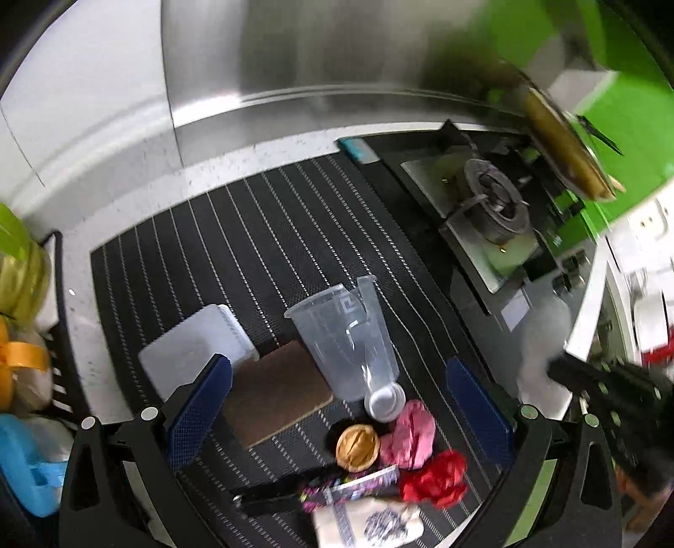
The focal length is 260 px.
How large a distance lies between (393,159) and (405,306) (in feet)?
0.596

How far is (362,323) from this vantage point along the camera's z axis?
6.00 inches

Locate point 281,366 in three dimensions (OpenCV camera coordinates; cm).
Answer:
(-3.7, 5.3, 15.9)

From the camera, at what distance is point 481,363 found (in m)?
0.232

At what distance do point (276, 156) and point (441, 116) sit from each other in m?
0.322

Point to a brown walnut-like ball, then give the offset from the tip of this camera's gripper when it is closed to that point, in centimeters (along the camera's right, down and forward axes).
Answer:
[357, 447], offset (1.4, 8.6, 3.4)

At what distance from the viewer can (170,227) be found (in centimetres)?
19.6

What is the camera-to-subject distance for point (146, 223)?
19.0 cm

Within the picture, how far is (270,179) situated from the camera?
0.241 meters

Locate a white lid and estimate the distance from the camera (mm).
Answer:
(386,403), 182 mm

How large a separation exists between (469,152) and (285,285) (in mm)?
287

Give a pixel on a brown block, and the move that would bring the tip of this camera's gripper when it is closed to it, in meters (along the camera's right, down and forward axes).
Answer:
(274, 392), offset (-0.041, 0.034, 0.020)

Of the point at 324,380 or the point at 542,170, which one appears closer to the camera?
the point at 324,380

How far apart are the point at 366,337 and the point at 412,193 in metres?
0.189

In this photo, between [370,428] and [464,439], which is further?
[464,439]

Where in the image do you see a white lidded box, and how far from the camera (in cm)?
[198,350], 13.9 cm

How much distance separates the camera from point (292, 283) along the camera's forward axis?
0.210 meters

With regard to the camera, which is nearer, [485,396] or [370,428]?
[485,396]

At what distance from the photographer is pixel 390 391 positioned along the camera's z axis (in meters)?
0.185

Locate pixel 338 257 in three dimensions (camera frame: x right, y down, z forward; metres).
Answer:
(-0.001, -0.024, 0.228)

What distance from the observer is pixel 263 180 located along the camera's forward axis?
23.8 cm

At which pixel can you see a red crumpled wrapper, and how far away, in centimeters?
[438,479], 14.6 centimeters

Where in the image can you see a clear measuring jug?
(341, 337)
